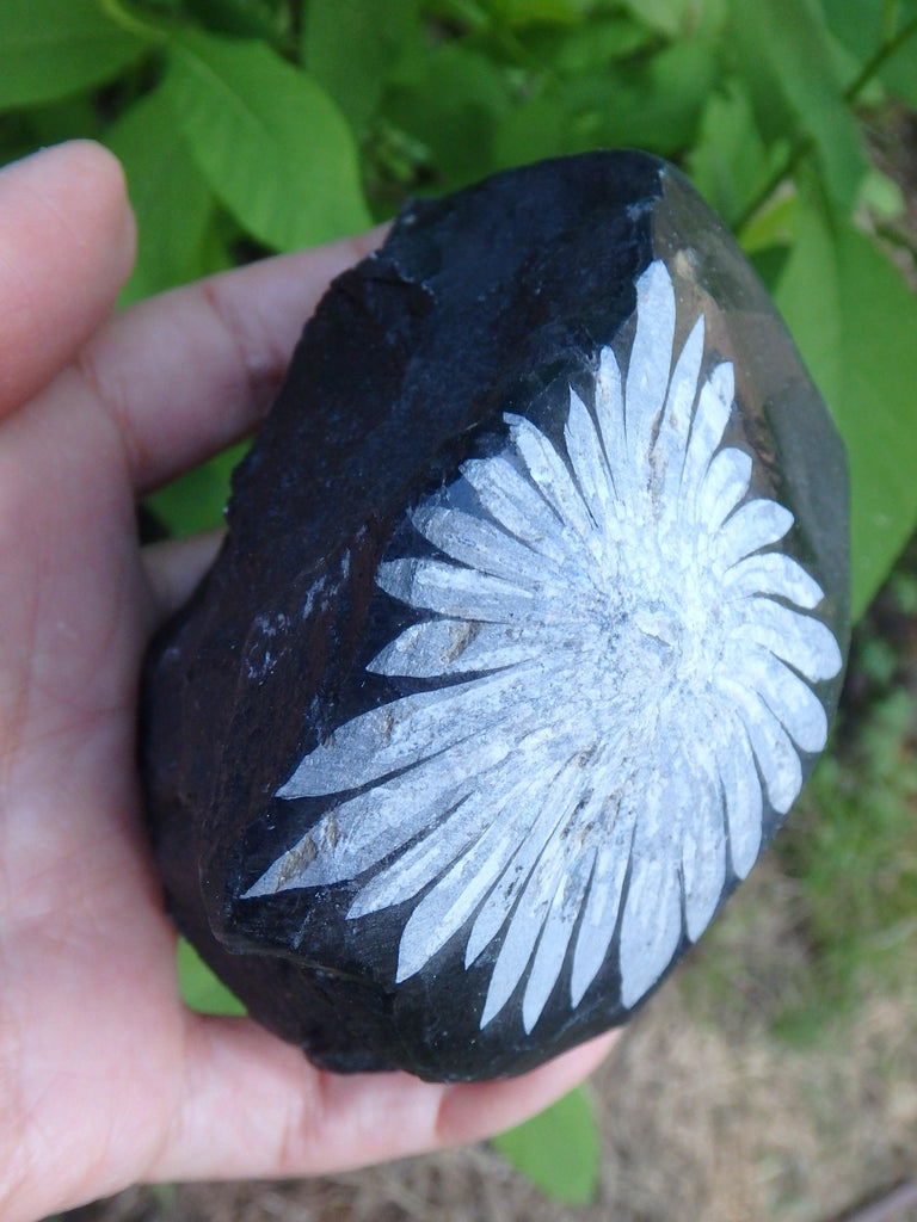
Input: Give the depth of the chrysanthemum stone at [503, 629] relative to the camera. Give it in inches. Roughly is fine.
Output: roughly 9 inches
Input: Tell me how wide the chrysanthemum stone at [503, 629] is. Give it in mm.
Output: roughly 83 millimeters
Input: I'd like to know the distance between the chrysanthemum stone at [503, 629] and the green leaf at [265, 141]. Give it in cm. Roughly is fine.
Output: roughly 10 centimeters
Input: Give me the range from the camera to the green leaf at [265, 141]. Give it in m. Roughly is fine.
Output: roughly 0.29 meters
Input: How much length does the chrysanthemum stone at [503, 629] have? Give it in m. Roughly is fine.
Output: roughly 0.13 meters
